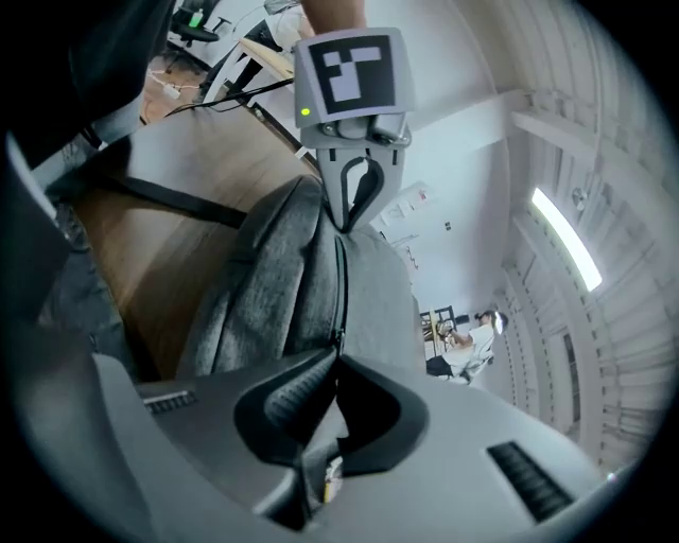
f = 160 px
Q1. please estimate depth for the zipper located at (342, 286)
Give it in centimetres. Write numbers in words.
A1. fifteen centimetres

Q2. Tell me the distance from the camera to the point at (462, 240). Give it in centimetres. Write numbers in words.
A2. two hundred sixty-eight centimetres

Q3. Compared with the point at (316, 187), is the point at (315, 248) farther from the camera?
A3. no

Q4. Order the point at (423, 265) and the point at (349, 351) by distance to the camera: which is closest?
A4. the point at (349, 351)

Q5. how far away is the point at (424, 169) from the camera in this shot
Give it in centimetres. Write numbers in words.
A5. one hundred eighty-five centimetres

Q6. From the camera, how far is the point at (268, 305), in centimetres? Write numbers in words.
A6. eleven centimetres

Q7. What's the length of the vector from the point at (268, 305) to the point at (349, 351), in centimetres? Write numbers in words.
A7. eight centimetres

